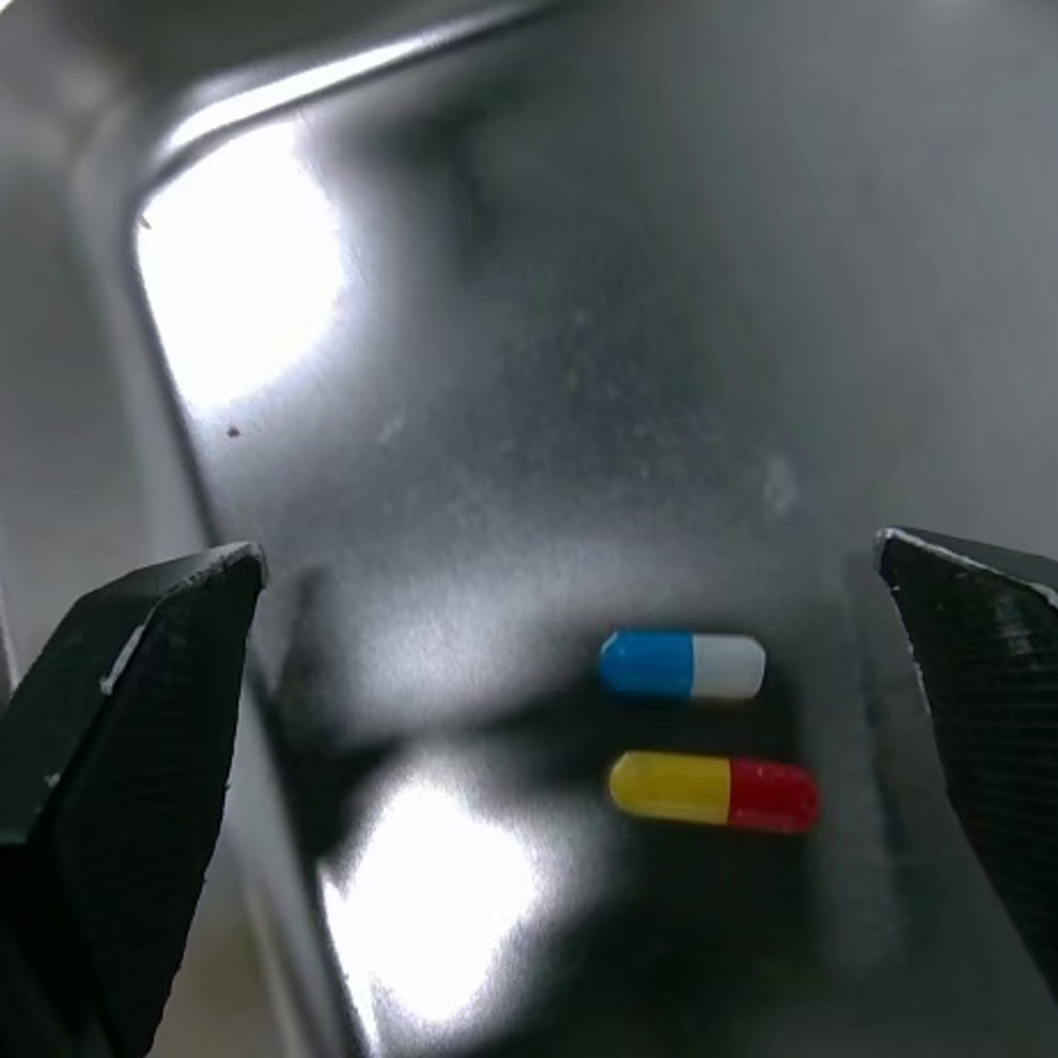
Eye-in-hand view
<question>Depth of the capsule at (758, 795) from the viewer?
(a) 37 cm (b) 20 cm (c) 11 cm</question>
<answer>(c) 11 cm</answer>
